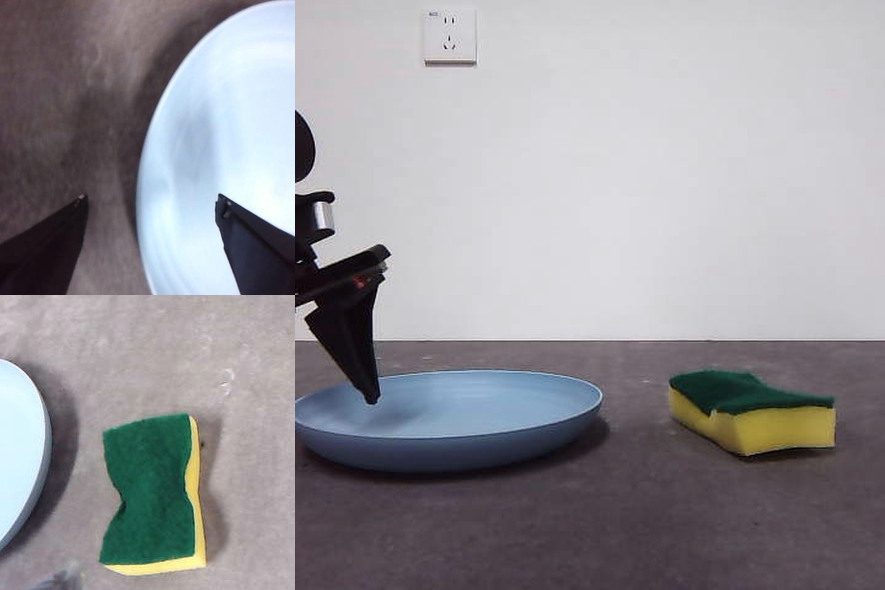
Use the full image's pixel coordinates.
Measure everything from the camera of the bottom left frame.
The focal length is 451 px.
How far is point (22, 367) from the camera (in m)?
0.419
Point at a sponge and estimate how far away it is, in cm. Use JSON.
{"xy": [152, 495], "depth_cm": 28.8}
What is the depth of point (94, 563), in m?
0.330
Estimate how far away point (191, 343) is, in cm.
36.1
